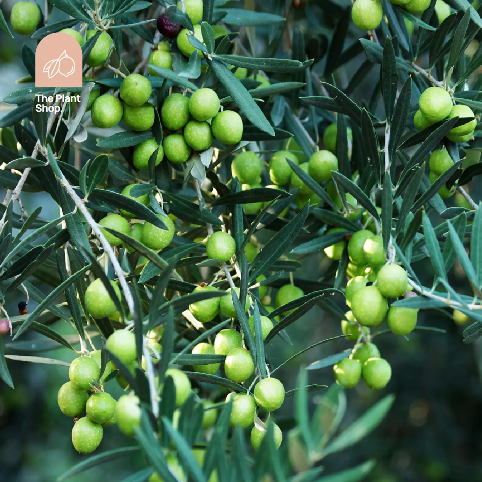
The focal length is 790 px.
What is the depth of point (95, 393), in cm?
42.7
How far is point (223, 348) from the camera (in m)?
0.44
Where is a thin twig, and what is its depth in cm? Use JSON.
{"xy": [102, 243], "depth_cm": 38.8}
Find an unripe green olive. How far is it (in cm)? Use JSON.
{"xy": [369, 306], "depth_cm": 41.8}
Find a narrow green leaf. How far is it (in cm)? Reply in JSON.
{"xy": [389, 78], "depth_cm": 46.7}
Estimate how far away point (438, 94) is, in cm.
45.2
